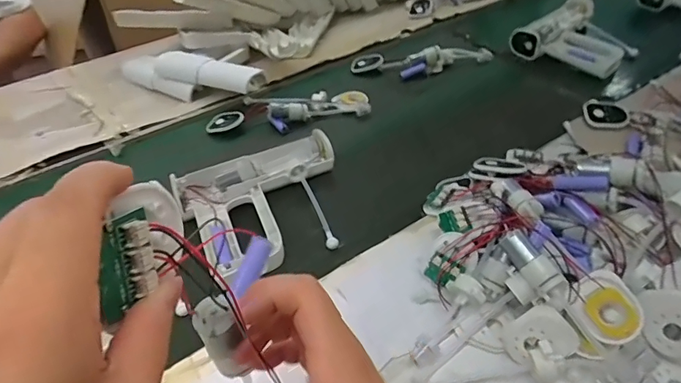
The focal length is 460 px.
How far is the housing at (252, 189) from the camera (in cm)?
57.8
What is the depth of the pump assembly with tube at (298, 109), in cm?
73.7
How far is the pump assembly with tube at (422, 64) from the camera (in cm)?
82.4
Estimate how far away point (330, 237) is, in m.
0.563
